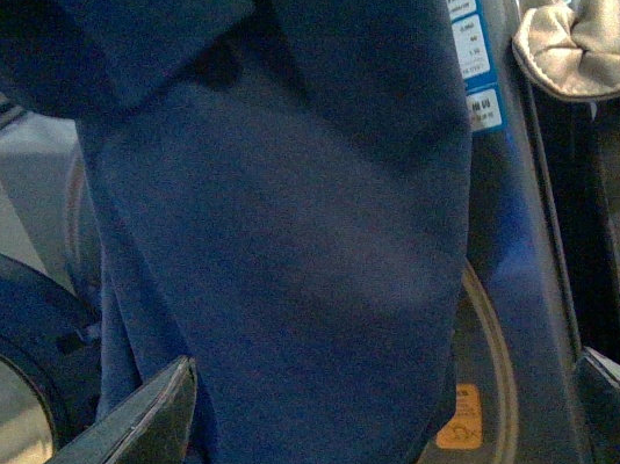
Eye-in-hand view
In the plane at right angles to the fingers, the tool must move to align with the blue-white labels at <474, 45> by six centimetres right and five centimetres up.
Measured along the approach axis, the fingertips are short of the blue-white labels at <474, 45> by eighteen centimetres.
